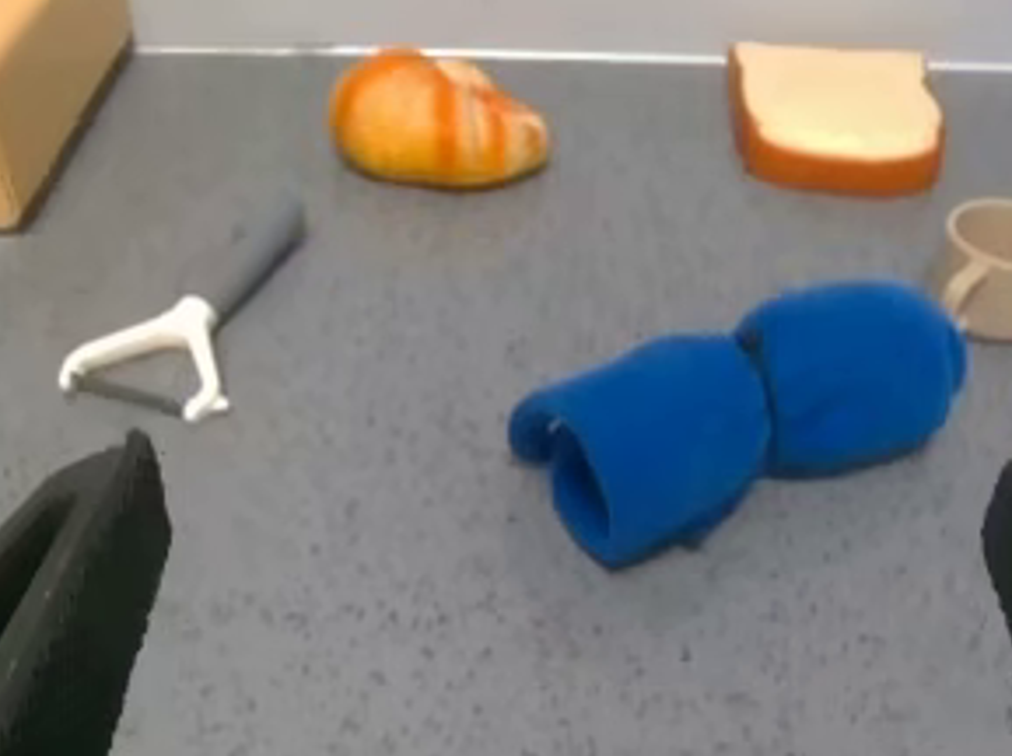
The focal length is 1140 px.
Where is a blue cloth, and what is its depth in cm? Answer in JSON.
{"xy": [649, 432], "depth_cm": 35.9}
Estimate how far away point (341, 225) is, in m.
0.534
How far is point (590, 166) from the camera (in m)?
0.576
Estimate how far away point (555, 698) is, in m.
0.347
